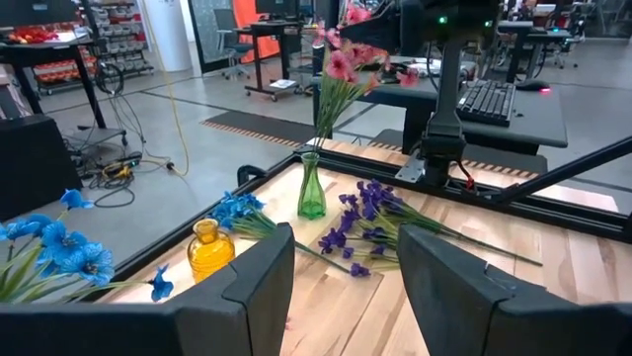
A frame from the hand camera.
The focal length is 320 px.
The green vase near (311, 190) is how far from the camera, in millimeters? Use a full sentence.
From the viewpoint of this photo, the green vase near (311, 190) is 648 mm away.

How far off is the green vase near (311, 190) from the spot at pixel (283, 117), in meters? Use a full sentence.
The direct distance between the spot at pixel (283, 117) and the green vase near (311, 190) works out to 3.29 m.

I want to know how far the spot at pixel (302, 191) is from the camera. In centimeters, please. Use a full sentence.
The camera is separated from the spot at pixel (302, 191) by 65 cm.

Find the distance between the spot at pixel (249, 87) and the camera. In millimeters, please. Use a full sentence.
The spot at pixel (249, 87) has a depth from the camera of 4655 mm.

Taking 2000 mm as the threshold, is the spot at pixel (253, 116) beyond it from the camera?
yes

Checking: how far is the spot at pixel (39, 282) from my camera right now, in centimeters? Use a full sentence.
In camera coordinates, the spot at pixel (39, 282) has a depth of 24 cm.

